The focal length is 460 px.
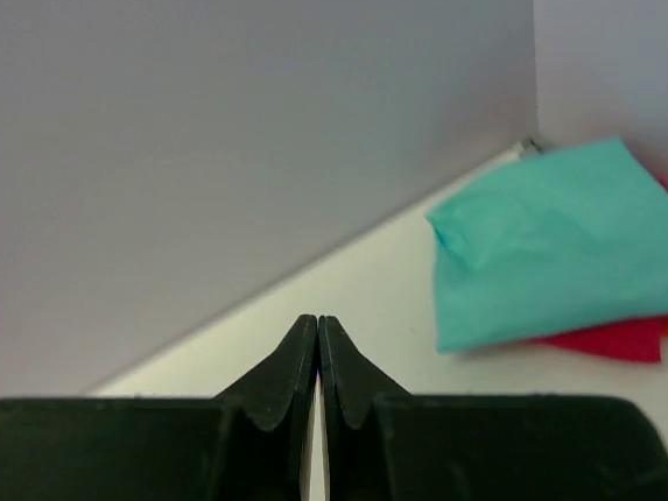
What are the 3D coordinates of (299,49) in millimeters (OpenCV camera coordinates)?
(-36, -204, 467)

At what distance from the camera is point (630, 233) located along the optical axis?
17.40 inches

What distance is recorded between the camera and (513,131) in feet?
2.170

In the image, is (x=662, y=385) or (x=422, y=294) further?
(x=422, y=294)

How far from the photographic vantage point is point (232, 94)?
0.471m

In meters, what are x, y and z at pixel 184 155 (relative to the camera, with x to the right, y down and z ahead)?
(-0.162, -0.103, 0.494)

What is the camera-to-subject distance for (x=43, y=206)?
1.538 feet

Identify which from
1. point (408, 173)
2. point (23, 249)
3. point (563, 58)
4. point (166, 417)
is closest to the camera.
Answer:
point (166, 417)

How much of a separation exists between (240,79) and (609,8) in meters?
0.362

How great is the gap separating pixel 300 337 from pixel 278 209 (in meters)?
0.486

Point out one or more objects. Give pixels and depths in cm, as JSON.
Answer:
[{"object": "teal t-shirt", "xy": [553, 245], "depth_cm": 47.6}]

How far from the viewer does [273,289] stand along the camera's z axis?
676 millimetres

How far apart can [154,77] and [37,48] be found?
0.095 meters

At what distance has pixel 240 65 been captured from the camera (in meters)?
0.454

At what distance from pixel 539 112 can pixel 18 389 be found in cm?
83.4

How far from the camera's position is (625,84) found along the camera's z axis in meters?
0.481

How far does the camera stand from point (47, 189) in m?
0.458

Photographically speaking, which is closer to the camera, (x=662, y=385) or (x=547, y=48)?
(x=662, y=385)
